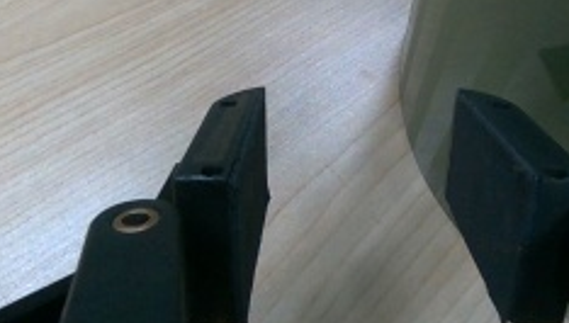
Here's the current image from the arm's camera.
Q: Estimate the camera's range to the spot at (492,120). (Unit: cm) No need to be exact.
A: That's 9 centimeters.
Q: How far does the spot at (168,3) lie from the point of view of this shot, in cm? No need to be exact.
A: Looks like 20 centimeters.
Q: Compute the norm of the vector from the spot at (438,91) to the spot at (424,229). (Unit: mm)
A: About 45 millimeters.
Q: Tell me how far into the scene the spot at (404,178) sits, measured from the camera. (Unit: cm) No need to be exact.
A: Looks like 17 centimeters.
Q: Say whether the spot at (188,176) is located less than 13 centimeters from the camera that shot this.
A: yes
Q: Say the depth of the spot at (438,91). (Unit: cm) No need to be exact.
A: The camera is 14 centimeters from the spot at (438,91).
